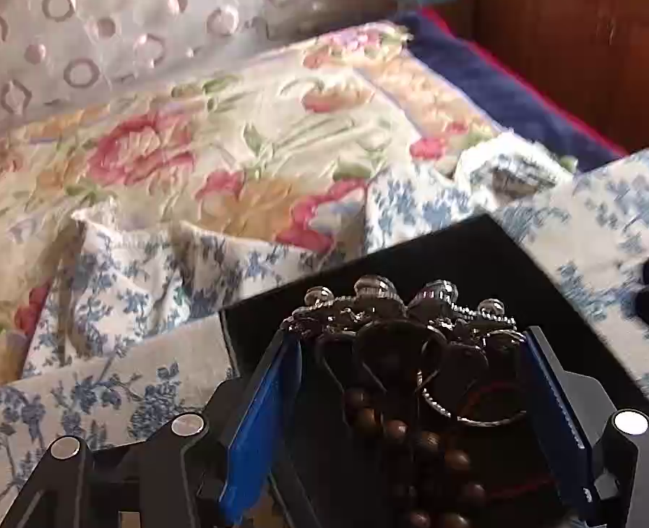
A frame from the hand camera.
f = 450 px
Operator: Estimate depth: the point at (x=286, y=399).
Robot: ~107 millimeters.
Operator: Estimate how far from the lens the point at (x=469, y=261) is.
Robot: ~193 millimeters.
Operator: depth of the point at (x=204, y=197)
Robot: ~766 millimeters.
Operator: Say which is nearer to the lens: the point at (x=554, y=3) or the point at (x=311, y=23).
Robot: The point at (x=554, y=3).
